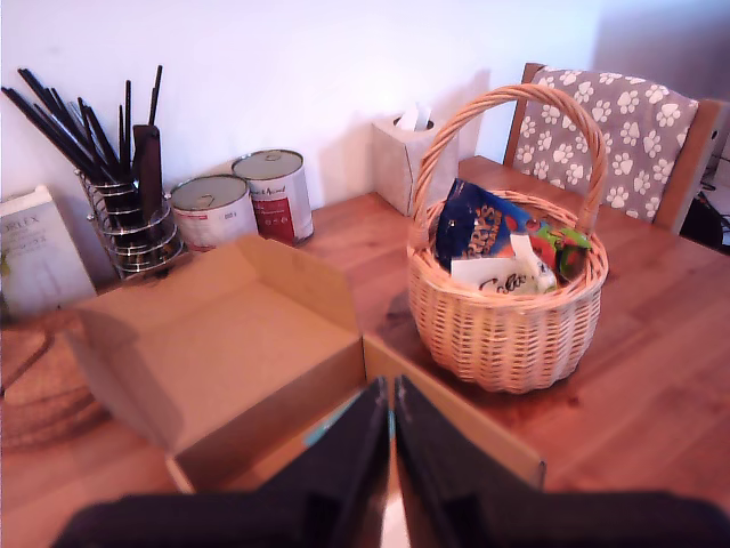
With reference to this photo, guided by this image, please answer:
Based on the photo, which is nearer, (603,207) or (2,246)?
(2,246)

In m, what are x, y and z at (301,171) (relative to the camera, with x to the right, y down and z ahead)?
(-0.098, -0.149, 0.707)

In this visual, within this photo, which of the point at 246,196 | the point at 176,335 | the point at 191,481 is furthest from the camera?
the point at 246,196

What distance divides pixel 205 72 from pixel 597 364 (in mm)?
577

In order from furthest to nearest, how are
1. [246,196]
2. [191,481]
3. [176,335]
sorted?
[246,196]
[176,335]
[191,481]

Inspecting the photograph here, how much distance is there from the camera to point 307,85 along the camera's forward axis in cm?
74.9

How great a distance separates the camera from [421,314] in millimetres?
500

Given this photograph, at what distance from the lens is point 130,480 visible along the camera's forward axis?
41.8 centimetres

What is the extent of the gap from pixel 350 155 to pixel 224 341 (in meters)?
0.46

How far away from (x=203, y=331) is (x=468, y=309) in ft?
0.83

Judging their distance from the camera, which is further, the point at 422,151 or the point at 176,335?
the point at 422,151

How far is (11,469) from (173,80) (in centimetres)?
46.5

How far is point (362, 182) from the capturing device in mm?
884

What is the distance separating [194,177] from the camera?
0.72m

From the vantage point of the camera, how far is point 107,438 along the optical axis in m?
0.45

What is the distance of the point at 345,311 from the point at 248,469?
15.6 cm

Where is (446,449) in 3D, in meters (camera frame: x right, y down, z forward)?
(0.013, 0.030, 0.092)

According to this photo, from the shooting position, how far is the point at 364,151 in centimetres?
85.7

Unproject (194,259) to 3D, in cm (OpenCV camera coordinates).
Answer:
(-19.6, -2.3, 56.9)

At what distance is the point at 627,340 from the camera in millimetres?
526

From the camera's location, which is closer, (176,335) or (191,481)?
(191,481)

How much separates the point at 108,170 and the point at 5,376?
221 mm

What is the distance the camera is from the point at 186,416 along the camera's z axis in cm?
41.5
